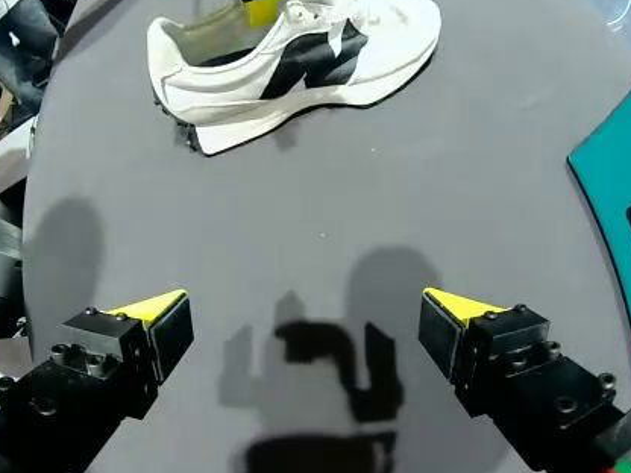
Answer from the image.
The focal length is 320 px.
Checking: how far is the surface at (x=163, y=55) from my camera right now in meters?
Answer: I'd say 0.192 m.
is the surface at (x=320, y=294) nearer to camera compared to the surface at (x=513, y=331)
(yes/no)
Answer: No.
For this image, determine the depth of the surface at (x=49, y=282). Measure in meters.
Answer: Around 0.259 m.
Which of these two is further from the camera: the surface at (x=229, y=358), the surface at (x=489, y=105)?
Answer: The farther one is the surface at (x=489, y=105).
